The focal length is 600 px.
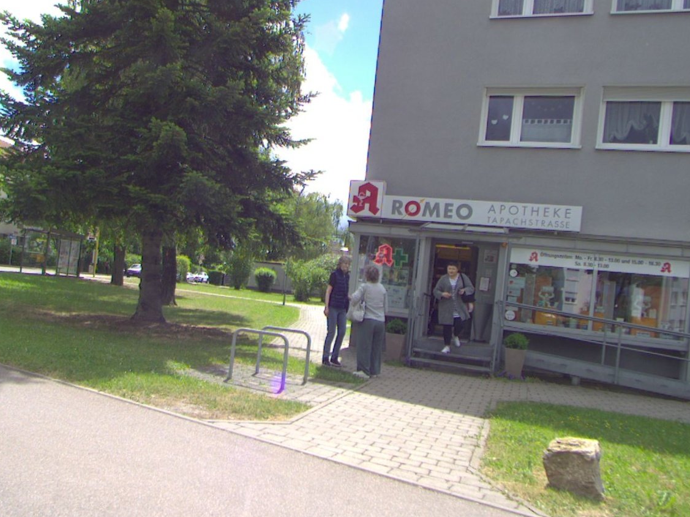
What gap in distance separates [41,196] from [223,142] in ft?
17.3

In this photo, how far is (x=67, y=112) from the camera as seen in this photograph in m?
12.1

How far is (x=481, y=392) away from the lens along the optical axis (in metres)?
9.30

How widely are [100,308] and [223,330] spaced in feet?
15.8

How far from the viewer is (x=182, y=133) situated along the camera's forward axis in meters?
9.63

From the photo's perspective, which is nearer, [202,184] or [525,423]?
[525,423]

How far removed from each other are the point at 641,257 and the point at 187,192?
8993mm

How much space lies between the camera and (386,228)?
45.0 feet

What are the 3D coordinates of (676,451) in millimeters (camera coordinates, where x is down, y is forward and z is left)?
(1968, 6746, -3473)

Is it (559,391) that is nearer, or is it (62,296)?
(559,391)

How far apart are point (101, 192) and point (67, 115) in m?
2.06

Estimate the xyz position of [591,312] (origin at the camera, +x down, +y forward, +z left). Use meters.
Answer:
(1.06, 12.84, -4.92)

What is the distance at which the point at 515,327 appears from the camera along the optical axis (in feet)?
42.5

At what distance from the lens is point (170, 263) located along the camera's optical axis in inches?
874

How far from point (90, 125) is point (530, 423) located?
9122mm

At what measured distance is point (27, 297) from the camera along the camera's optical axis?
1605cm

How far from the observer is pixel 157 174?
11.8m

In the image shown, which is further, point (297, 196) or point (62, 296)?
point (62, 296)

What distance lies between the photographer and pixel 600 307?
13.1m

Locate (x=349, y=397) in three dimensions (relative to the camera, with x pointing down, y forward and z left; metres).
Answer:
(1.68, 7.58, -0.04)

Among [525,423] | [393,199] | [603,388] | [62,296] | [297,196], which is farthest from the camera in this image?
[62,296]

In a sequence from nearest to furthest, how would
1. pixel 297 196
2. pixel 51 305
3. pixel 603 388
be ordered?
pixel 603 388
pixel 297 196
pixel 51 305

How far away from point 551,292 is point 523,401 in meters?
5.07
